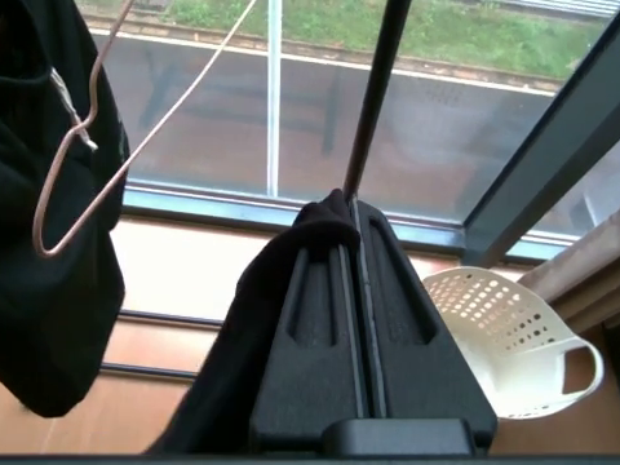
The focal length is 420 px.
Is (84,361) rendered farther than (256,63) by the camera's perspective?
No

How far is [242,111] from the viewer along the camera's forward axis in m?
1.19

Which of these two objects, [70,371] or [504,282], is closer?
[70,371]

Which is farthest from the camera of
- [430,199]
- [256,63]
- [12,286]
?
[430,199]

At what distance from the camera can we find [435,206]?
1.46m

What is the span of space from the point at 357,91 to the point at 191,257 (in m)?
0.78

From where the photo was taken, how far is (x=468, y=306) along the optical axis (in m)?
1.22

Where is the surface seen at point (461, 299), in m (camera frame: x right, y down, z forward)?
(0.445, 0.194, 1.209)

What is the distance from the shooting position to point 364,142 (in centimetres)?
45.2

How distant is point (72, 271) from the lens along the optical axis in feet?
1.83

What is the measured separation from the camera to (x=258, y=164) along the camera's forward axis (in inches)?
54.46

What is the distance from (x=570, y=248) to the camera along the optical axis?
3.783ft

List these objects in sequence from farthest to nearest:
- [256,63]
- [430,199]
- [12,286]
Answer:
[430,199] > [256,63] > [12,286]

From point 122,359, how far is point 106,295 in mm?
660

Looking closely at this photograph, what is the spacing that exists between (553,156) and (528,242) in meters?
0.57

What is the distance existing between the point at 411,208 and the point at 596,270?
60.1 cm

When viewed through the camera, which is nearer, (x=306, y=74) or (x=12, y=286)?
(x=12, y=286)

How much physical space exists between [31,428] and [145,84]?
0.98 m

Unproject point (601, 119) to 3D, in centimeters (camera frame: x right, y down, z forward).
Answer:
(58.5, -22.7, 82.3)

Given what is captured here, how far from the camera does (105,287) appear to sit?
684 mm

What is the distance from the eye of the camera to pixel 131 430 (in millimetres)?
1139

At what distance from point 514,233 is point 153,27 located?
1.09 metres

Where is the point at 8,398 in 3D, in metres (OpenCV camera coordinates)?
(-0.839, 0.463, 1.165)
